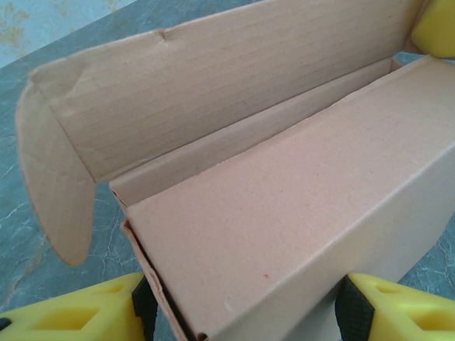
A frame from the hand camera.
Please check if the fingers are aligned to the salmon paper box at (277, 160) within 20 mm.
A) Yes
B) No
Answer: B) No
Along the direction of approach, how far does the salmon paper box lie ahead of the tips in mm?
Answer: 16 mm
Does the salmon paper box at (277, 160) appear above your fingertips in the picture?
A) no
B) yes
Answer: B) yes
